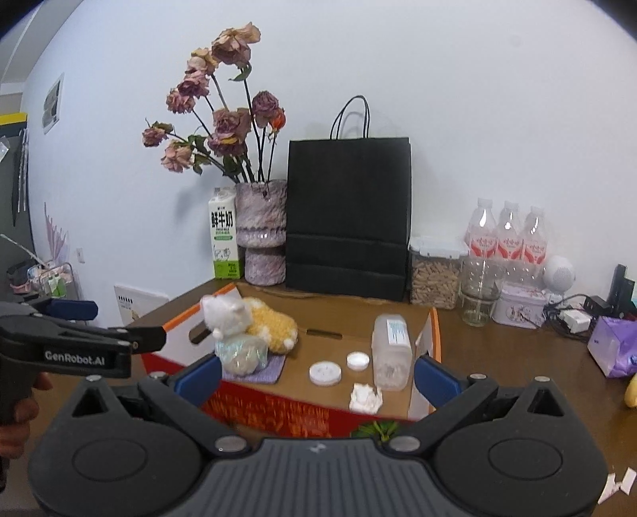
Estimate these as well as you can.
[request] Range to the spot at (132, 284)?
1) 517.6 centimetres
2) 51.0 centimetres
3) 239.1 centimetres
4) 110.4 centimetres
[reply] 4) 110.4 centimetres
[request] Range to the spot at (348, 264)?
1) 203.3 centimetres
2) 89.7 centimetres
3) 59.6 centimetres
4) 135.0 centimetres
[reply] 3) 59.6 centimetres
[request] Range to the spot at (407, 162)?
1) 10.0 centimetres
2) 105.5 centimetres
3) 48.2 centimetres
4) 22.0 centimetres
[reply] 3) 48.2 centimetres
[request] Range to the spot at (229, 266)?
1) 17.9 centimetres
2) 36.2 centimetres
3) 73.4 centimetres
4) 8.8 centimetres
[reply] 3) 73.4 centimetres
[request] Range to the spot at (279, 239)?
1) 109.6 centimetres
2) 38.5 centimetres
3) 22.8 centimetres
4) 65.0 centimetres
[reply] 4) 65.0 centimetres
